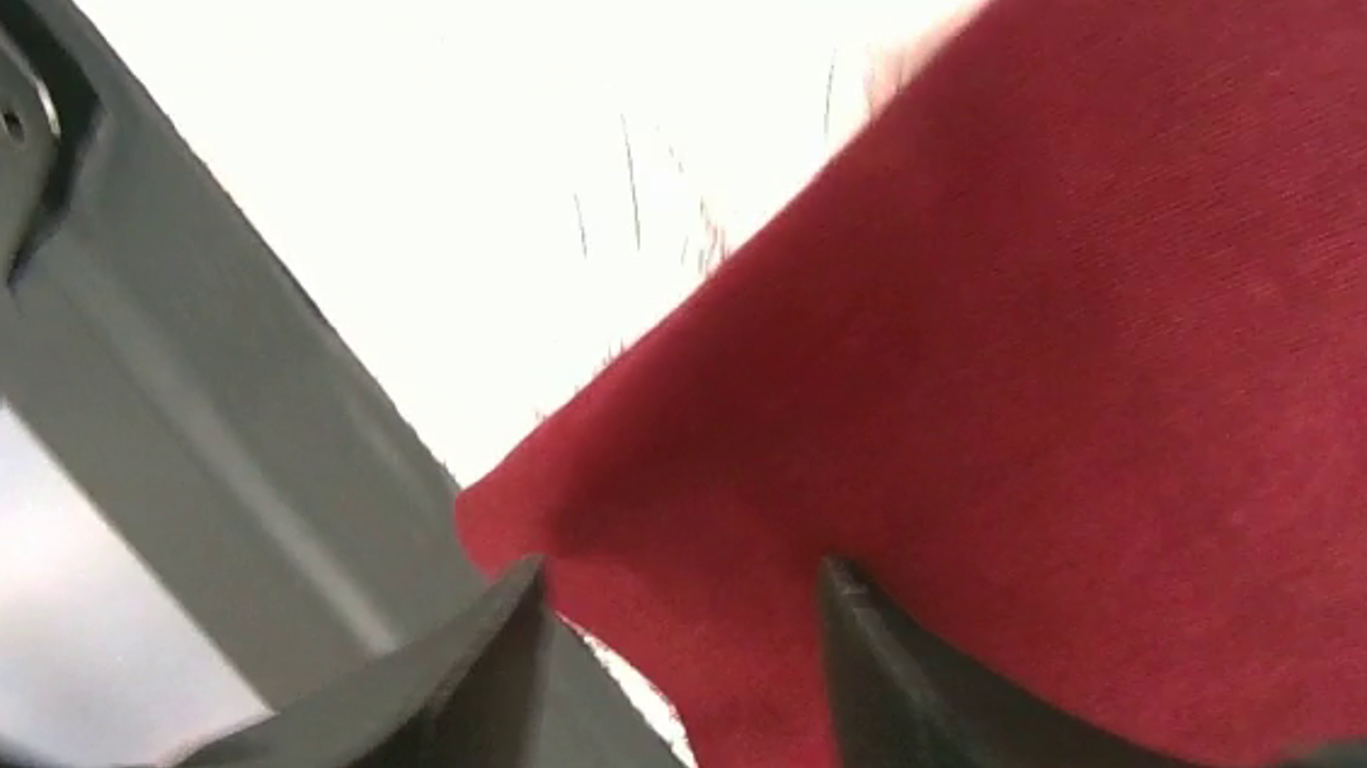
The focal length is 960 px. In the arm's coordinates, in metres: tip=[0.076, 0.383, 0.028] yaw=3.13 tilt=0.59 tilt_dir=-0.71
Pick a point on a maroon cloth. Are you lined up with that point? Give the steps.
Maroon cloth: at (1094, 357)
Going straight down, the gripper lands at: (702, 550)
Gap right in the image ≈ 0.052 m
Gap up in the image ≈ 0.042 m
Image right, in the arm's axes = (cos(yaw), sin(yaw)) = (cos(3.13), sin(3.13)) = (-1.000, 0.012)
Image up, in the arm's axes = (-sin(yaw), cos(yaw)) = (-0.012, -1.000)
Move = gap right × image right + gap up × image up = 0.052 × (-1.000, 0.012) + 0.042 × (-0.012, -1.000) = (-0.053, -0.041) m
Goal = tip + move = (0.076, 0.383) + (-0.053, -0.041) = (0.023, 0.342) m
Distance to move = √((-0.053)² + (-0.041)²) = 0.067 m
Lined up (within 0.02 m)? 0.067 ≥ 0.02, so no
